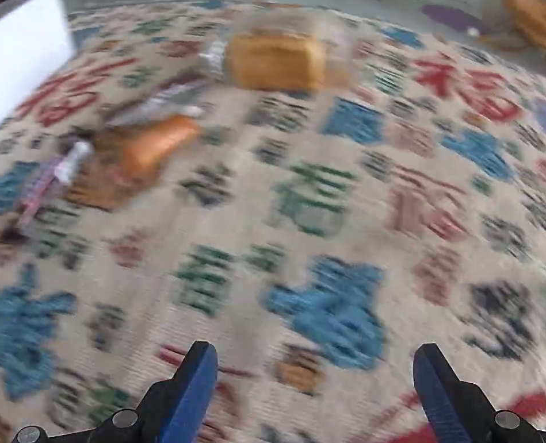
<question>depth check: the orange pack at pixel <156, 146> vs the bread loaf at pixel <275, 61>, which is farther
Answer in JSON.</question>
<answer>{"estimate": "bread loaf"}</answer>
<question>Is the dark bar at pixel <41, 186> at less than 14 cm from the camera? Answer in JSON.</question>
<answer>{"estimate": false}</answer>
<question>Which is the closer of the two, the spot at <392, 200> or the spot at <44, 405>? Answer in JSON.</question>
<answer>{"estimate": "spot at <44, 405>"}</answer>
